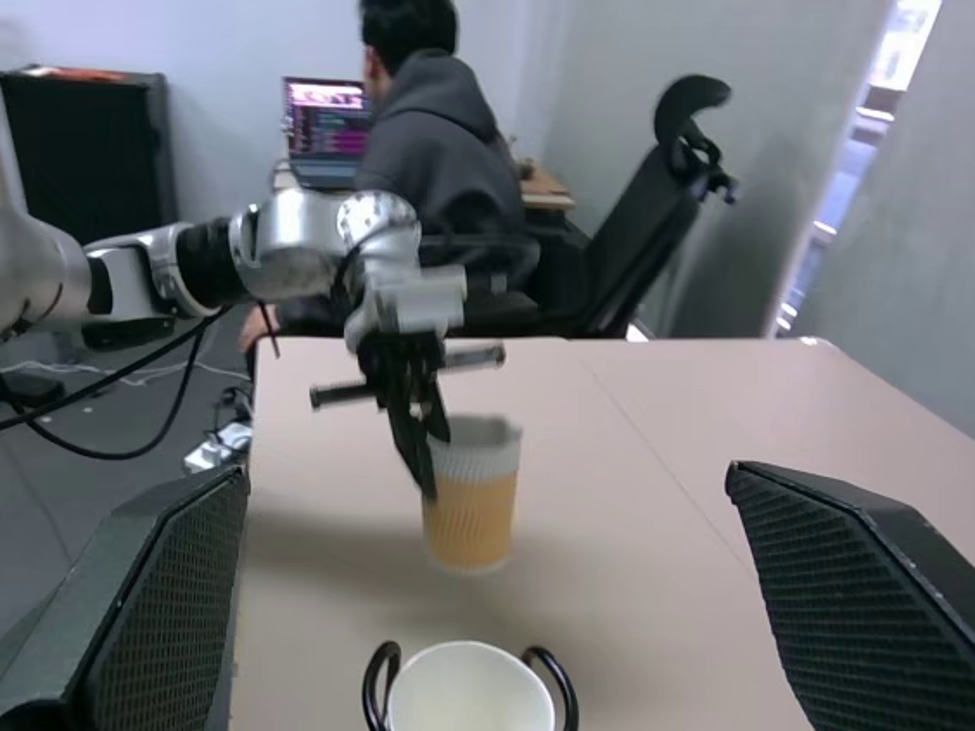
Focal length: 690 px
Width-wise, the cup @ 471,500 comes in at 0.05 m.
The actual length of the cup @ 471,500 is close to 0.10 m.
The picture puts the person @ 429,149 at a depth of 1.22 m.
Measured point to point, the cup @ 471,500 and the person @ 429,149 are 0.96 m apart.
The cup @ 471,500 appears at a camera distance of 0.42 m.
